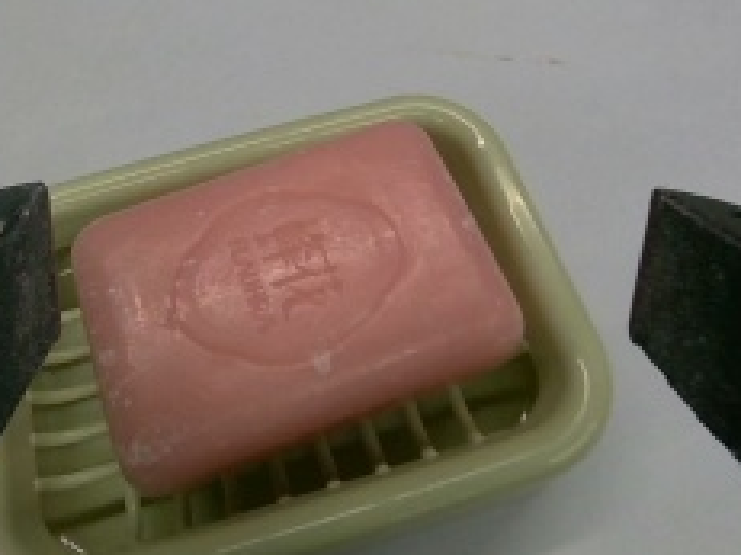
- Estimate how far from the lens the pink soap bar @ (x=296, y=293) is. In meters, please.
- about 0.13 m
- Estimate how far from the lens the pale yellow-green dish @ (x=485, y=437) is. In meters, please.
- about 0.13 m
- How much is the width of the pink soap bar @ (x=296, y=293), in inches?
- about 2 in
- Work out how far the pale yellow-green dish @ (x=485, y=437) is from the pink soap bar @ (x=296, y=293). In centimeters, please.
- about 5 cm
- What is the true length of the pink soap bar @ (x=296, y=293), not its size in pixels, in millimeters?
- about 74 mm
